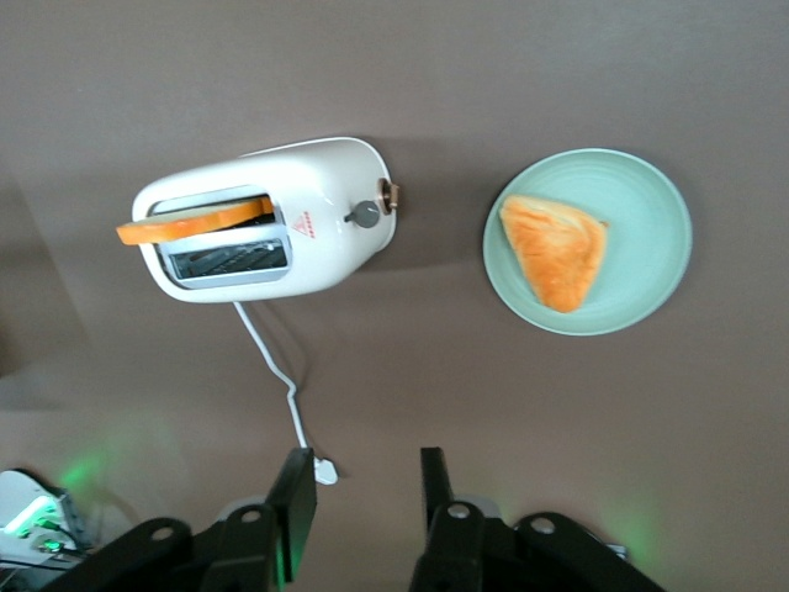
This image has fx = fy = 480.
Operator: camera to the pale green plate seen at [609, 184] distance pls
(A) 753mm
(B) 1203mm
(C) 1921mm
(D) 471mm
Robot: D
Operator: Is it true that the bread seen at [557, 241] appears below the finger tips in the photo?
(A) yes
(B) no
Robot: B
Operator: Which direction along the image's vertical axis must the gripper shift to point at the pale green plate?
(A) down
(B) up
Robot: B
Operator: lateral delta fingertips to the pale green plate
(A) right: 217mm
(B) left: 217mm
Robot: A
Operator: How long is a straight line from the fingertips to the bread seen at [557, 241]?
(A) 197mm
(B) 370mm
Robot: B
